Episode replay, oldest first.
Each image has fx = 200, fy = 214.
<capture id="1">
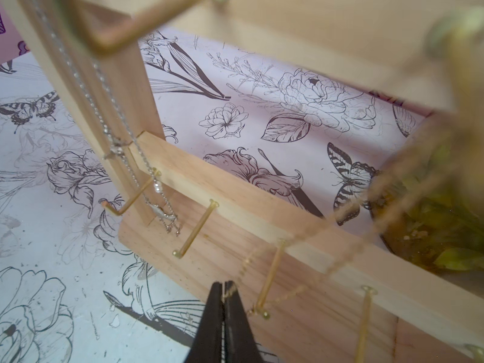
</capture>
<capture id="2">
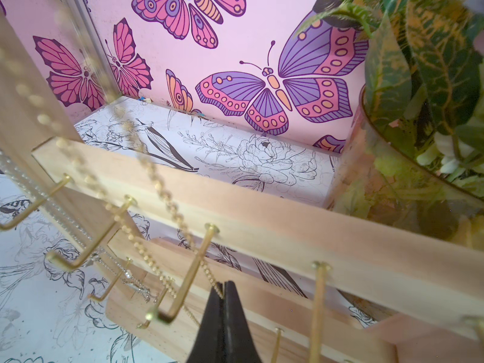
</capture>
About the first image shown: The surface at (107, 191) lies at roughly 20 centimetres from the camera.
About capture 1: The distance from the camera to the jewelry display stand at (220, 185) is 10 centimetres.
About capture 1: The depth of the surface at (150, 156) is 11 centimetres.
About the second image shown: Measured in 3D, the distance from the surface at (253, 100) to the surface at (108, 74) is 43 centimetres.
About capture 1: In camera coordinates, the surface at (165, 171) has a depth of 11 centimetres.
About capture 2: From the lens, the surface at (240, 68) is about 37 centimetres away.
